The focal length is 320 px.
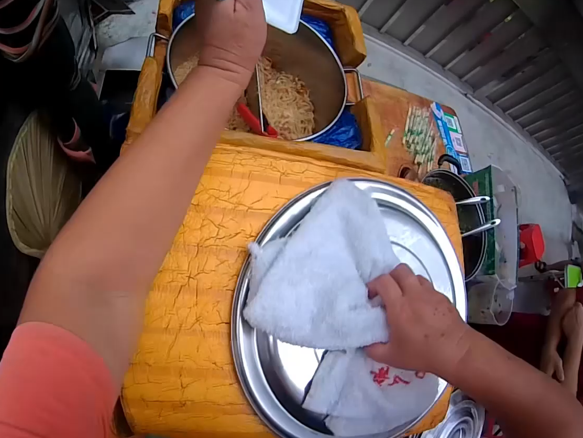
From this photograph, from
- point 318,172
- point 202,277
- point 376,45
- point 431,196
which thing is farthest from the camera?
point 376,45

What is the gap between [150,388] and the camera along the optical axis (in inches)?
11.35

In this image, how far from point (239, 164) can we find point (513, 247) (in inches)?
38.22

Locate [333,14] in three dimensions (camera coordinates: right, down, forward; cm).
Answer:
(11.8, -45.2, 61.4)

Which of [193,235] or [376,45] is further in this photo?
[376,45]

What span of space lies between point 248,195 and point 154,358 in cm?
21.4

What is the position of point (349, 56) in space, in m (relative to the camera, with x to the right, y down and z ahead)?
(0.138, -0.344, 0.625)

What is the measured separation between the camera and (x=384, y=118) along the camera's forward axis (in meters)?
0.982

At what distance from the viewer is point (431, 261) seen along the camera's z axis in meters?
0.417

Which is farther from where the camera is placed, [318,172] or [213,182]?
[318,172]

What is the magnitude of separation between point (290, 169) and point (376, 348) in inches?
9.21

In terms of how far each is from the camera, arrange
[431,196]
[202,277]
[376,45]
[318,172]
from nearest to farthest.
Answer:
[202,277] → [318,172] → [431,196] → [376,45]

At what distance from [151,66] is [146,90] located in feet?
0.157

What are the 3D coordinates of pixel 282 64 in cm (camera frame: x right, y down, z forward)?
(-0.9, -41.7, 80.7)

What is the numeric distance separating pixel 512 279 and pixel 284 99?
0.886 m

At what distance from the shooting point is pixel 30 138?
34.0cm

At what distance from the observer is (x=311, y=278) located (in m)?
0.333

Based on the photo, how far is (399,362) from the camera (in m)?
0.297

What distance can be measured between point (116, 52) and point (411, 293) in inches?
34.58

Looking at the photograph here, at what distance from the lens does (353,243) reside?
1.204 ft

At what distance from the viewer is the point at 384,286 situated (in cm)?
33.1

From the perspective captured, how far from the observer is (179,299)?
12.74 inches

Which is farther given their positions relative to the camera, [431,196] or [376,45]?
[376,45]
